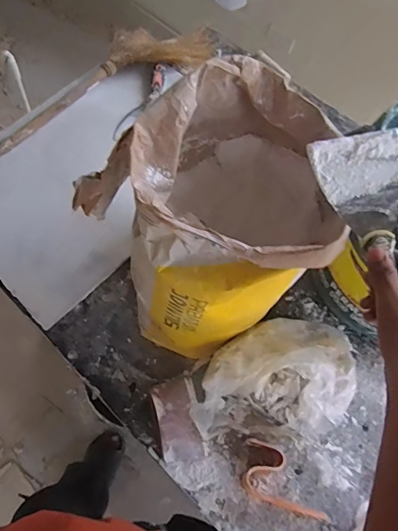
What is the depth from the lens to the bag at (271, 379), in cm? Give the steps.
Edge pixels: (201, 382), (357, 382)
True size across the view ≈ 24.0 cm
Apparent size = 357 - 201 = 156 px
Focal length ≈ 430 px
Distance from the camera = focal length * true size / apparent size = 430 * 24.0 / 156 = 66.2 cm
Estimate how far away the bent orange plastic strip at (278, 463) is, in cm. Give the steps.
Edge pixels: (245, 440), (329, 522)
True size across the view ≈ 17.7 cm
Apparent size = sqrt((329 - 245)^2 + (522 - 440)^2) = 117 px
Distance from the camera = focal length * true size / apparent size = 430 * 17.7 / 117 = 65.1 cm
